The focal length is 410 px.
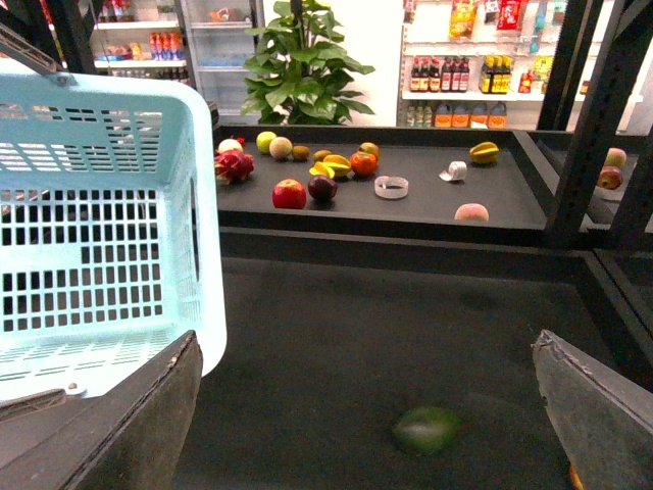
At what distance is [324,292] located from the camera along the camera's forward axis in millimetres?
815

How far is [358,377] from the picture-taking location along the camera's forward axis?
2.094 ft

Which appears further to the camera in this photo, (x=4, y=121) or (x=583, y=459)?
(x=4, y=121)

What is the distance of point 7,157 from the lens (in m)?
0.435

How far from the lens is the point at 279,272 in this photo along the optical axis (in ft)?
2.884

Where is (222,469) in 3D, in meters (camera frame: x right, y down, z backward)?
(-0.135, 0.285, -0.523)

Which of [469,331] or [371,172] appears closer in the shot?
[469,331]

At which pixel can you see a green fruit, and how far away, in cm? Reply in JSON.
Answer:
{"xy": [429, 430], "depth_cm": 51.2}

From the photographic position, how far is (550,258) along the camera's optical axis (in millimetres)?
796

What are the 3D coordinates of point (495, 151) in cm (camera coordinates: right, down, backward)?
(54.5, -31.8, -131.0)

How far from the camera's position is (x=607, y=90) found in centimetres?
66.1

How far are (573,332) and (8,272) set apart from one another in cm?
84.2

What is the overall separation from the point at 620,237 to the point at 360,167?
2.321 feet

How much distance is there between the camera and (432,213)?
106.4 centimetres

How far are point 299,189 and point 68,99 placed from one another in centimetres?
74.7

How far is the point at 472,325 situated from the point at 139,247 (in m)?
0.561

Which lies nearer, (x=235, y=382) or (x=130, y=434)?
(x=130, y=434)

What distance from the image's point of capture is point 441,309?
760 mm
